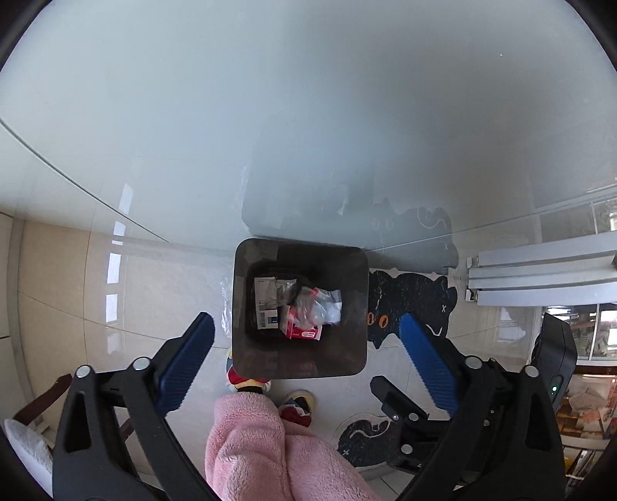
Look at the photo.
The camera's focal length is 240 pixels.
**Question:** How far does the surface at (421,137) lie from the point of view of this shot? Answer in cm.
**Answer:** 8.2 cm

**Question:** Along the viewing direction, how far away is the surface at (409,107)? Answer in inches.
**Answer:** 2.6 in

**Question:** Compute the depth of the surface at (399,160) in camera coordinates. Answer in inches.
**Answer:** 4.1 in

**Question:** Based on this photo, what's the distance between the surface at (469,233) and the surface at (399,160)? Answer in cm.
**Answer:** 17.3 cm

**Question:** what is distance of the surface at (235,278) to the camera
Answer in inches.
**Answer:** 11.9 in

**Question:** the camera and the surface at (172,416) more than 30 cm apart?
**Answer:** yes

